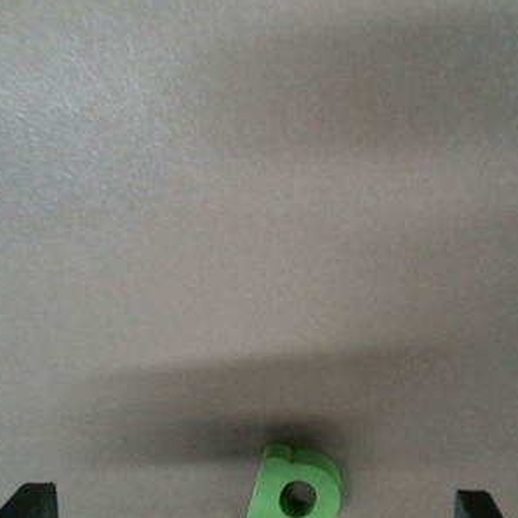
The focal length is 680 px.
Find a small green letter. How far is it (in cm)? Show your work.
Pixel: (284, 511)
Endpoints: (252, 495), (334, 517)
Apparent span = sqrt((334 - 252)^2 + (517 - 495)^2) = 85 px
Physical span ≈ 2.4 cm
Depth = focal length * physical span / apparent span = 680 * 2.4 / 85 = 19.2 cm
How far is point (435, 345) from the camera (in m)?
0.185
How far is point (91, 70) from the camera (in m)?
0.169
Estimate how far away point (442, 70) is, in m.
0.168
